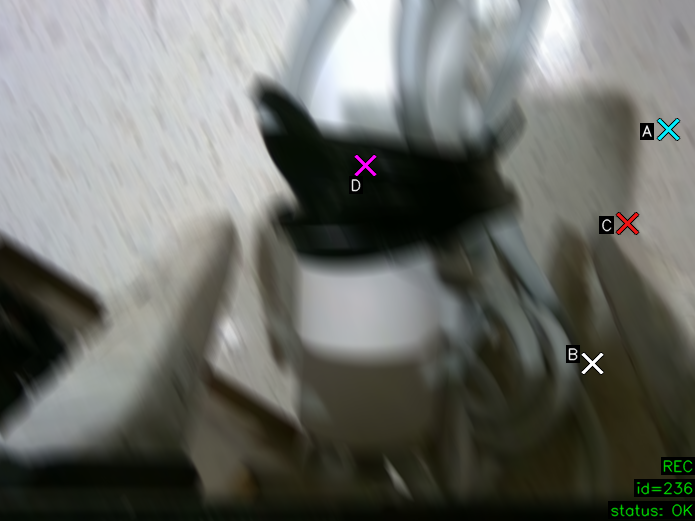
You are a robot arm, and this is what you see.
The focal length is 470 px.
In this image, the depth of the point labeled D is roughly 3.4 inches.
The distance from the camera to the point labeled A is 4.9 inches.
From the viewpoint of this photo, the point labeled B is 5.7 inches away.
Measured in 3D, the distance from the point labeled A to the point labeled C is 1.1 inches.
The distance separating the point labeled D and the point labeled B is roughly 4.2 inches.
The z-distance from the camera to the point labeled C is 5.2 inches.
